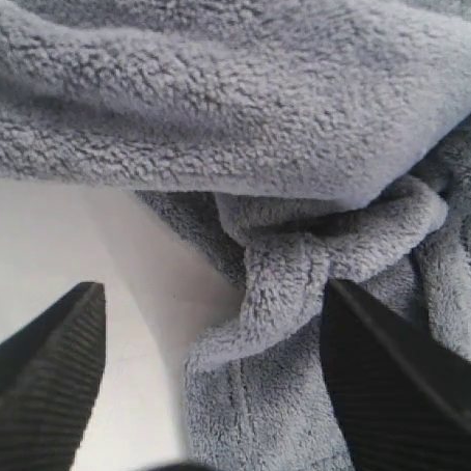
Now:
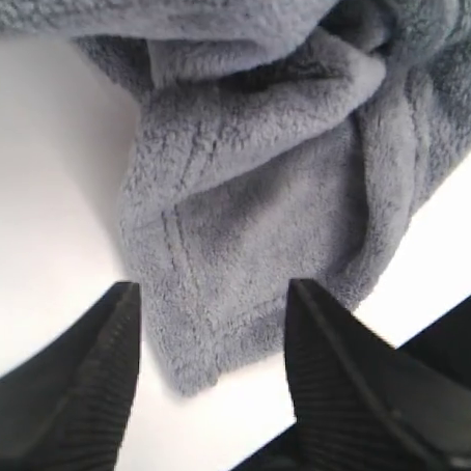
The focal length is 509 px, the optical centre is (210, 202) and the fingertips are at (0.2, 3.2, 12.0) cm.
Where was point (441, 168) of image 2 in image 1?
out of view
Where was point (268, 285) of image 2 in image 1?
[327, 439]
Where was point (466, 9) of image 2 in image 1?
out of view
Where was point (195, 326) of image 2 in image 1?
out of view
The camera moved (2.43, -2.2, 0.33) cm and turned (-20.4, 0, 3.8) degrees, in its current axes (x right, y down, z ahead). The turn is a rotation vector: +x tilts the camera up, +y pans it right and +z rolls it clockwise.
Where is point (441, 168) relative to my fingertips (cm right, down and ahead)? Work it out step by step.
Match in image 1: out of view, so can't triangulate
Depth ≈ 20.4 cm
Right of the camera ≈ 9.1 cm
Down from the camera ≈ -1.3 cm
Offset = (right, down, depth) − fingertips = (9.1, -1.3, 20.4) − (0.2, 3.2, 12.0) = (8.9, -4.5, 8.4) cm
Is that point where the fingertips would close? no
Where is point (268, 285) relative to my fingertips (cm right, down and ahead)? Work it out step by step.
Match in image 1: (327, 439)
Lens distortion: small
Without the rotation = (327, 439) rotated by (20.4, 0, -3.8) degrees = (325, 235)
Shift in x = 325 − 268 = 57 px
Pixels from centre = 325 − 210 = 115 px
Depth = (focal length × move right − pixels from centre × move ahead) ÷ shift = (509 × 2.43 − 115 × 0.33) ÷ 57 = (1236.87 − 37.95) ÷ 57 = 1198.92 ÷ 57 = 21.0 cm
Right of the camera = (x − centre x) × depth ÷ focal length = (268 − 210) × 21.0 ÷ 509 = 2.4 cm
Down from the camera = (y − centre y) × depth ÷ focal length = (285 − 202) × 21.0 ÷ 509 = 3.4 cm
Offset = (right, down, depth) − fingertips = (2.4, 3.4, 21.0) − (0.2, 3.2, 12.0) = (2.2, 0.2, 9.0) cm
Is that point where the fingertips would close? no
